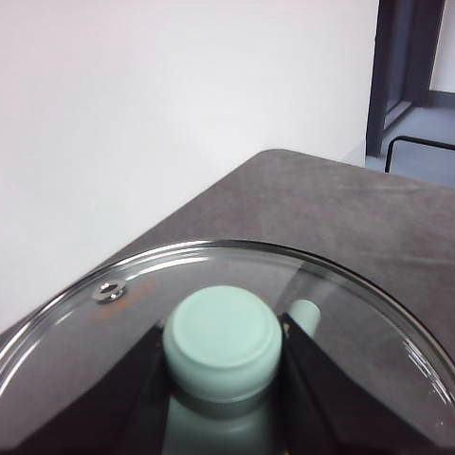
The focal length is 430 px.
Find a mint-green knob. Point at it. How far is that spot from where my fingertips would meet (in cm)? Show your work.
Where the fingertips would meet: at (226, 331), depth ≈ 12.3 cm
Mint-green knob: at (223, 332), depth ≈ 10.6 cm
Ahead = object depth − fingertip depth = 10.6 − 12.3 = -1.7 cm
Right of the fingertips ≈ -0.1 cm
Down from the fingertips ≈ -0.4 cm
Distance = √(ahead² + right² + down²) = √((-1.7)² + (-0.1)² + (-0.4)²) = 1.7 cm
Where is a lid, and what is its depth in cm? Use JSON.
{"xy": [61, 351], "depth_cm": 15.5}
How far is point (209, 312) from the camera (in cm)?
11.1
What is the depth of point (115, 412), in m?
0.077
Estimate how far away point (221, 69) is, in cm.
80.1
